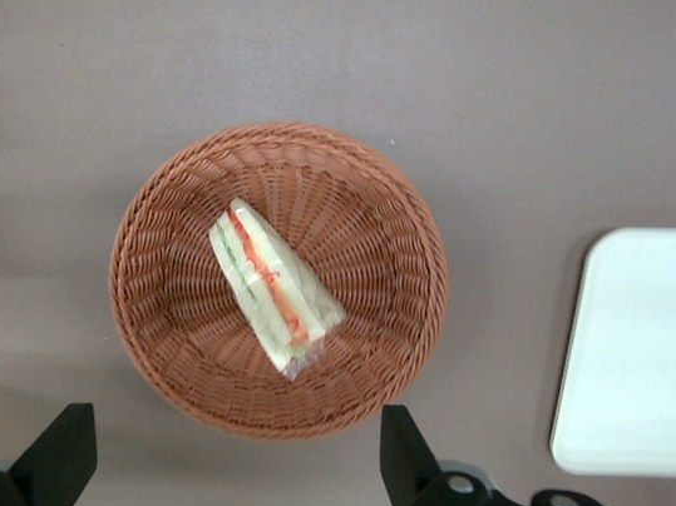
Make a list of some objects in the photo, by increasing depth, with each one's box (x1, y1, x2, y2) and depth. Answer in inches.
1. wrapped sandwich: [209, 199, 345, 380]; 14.3 in
2. brown wicker basket: [109, 123, 448, 440]; 17.6 in
3. white plastic tray: [552, 228, 676, 476]; 19.9 in

